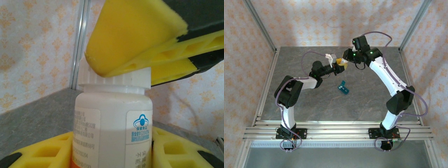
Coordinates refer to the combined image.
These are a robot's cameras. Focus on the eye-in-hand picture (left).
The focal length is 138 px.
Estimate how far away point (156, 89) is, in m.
0.632
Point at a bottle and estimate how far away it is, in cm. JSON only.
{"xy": [114, 133], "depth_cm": 6.2}
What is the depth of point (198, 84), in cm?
57.4
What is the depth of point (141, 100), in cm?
6.8
